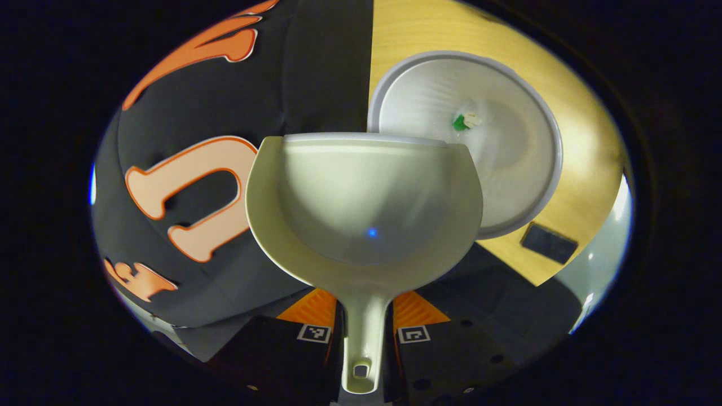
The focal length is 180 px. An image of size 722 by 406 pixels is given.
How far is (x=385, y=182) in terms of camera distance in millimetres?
142

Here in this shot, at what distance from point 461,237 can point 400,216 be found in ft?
0.177

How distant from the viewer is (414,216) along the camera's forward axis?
0.146 m

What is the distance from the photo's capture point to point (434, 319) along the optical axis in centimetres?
7.3

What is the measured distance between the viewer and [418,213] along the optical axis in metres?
0.145

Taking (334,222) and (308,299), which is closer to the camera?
(308,299)

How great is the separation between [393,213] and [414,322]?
0.096m

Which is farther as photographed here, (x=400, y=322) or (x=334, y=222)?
(x=334, y=222)

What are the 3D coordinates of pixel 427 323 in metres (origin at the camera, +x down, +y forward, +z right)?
(0.069, 0.070, 0.035)

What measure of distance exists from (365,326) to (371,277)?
0.142 feet

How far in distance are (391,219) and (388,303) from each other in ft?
0.254

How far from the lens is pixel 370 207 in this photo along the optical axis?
0.146 metres

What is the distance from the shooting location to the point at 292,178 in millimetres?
142

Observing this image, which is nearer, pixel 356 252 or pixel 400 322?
pixel 400 322

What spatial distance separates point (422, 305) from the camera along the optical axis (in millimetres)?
89

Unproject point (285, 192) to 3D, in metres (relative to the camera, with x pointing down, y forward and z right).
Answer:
(-0.013, 0.144, -0.063)

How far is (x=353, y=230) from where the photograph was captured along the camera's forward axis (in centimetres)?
14.9
